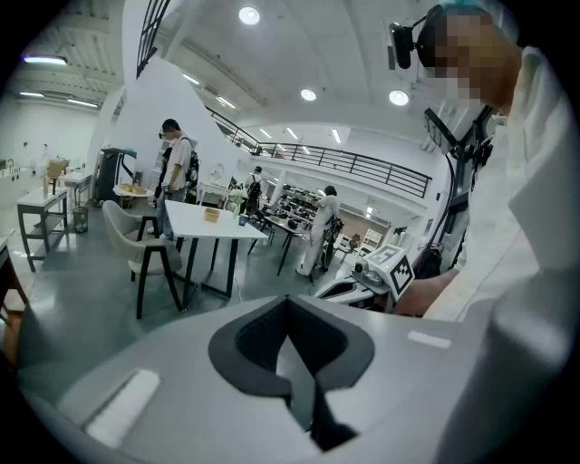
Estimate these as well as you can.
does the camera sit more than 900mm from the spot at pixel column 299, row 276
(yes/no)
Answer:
yes
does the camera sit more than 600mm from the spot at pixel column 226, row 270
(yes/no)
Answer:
yes
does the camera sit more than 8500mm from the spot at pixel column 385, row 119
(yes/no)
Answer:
no
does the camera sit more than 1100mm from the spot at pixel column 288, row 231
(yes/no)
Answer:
yes
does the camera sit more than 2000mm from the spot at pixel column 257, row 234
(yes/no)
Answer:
no
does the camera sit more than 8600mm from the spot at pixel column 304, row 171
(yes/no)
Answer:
no
